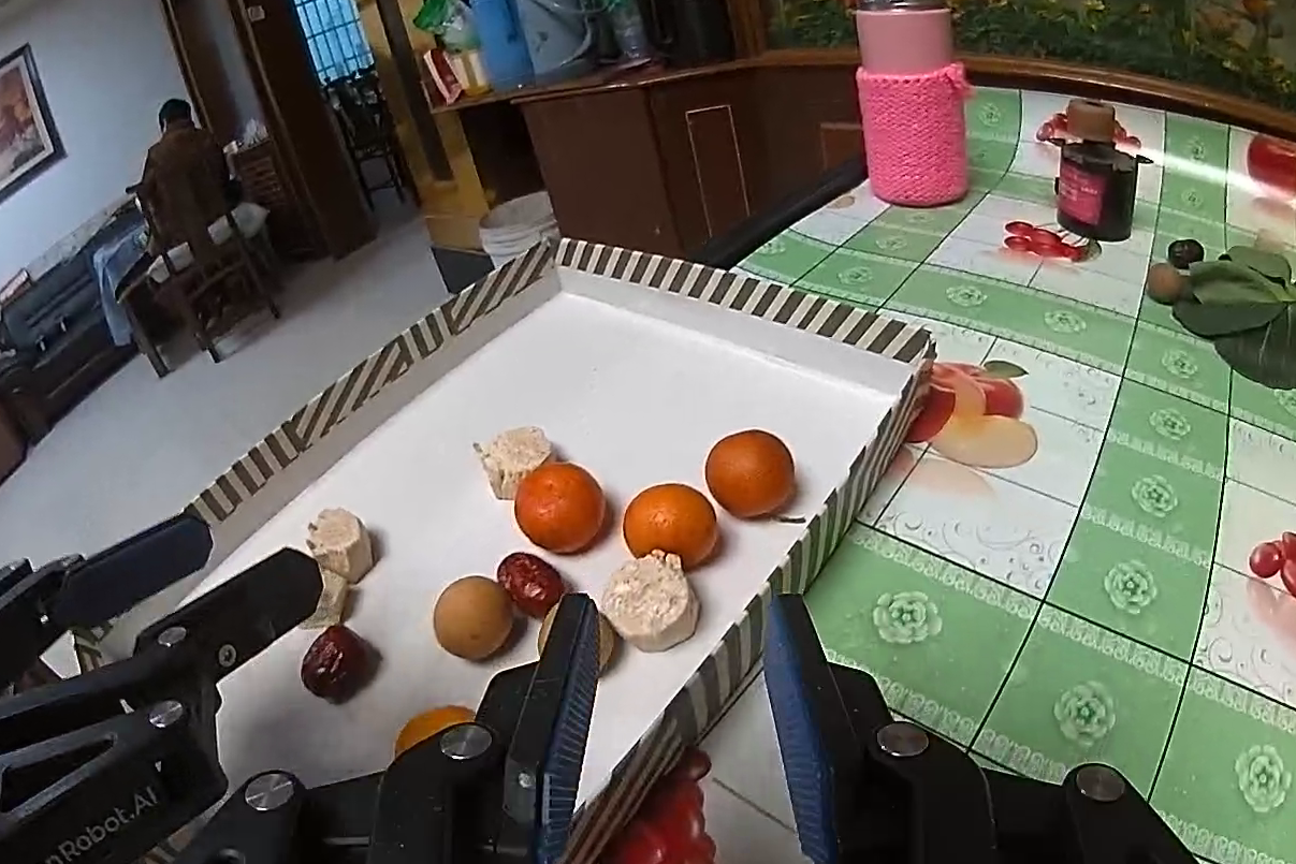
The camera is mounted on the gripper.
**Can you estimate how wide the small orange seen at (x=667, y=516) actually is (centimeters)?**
about 3.1 centimeters

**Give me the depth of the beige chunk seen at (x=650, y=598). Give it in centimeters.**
about 19.8 centimeters

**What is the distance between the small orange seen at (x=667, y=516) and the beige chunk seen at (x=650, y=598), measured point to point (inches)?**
about 1.1 inches

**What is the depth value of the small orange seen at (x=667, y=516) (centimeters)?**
about 21.1 centimeters

